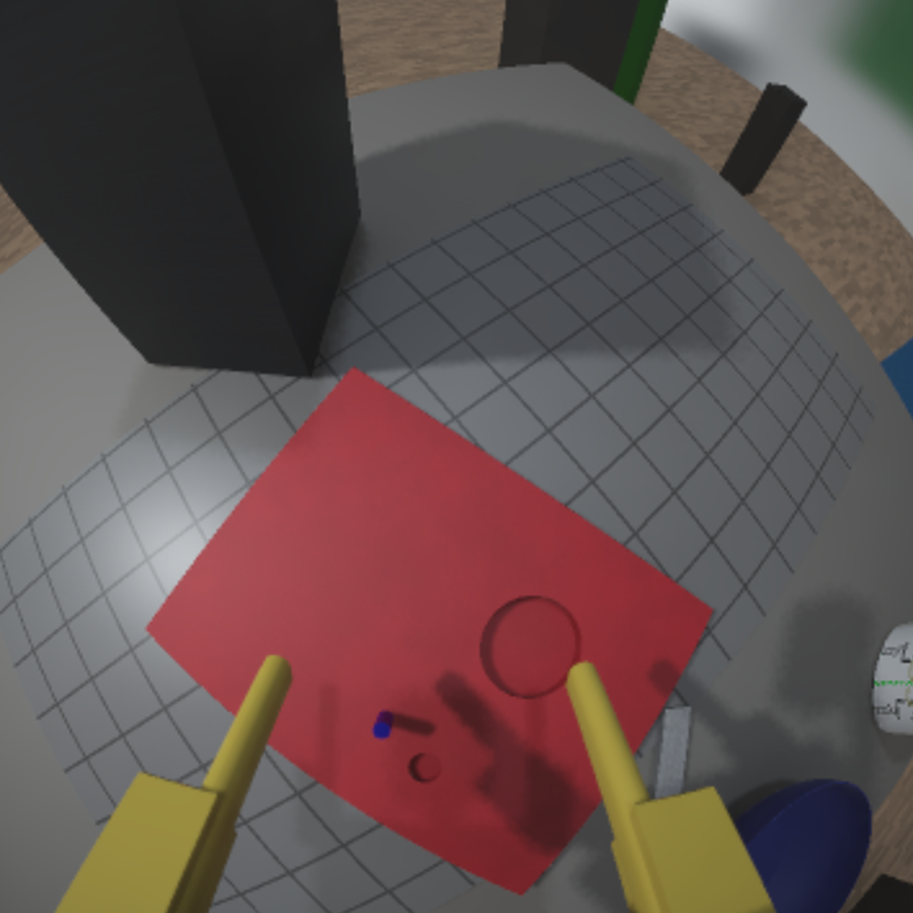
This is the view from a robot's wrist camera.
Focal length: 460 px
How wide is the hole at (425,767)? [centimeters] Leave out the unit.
1.4
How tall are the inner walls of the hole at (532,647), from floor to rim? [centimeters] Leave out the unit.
0.9
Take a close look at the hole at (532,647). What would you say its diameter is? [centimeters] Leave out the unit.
4.3
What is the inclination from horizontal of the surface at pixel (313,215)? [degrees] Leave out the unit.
90
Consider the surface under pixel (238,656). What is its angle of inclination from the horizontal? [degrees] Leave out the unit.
0
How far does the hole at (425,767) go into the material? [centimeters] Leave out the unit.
0.5
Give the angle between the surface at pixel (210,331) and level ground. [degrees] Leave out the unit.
90
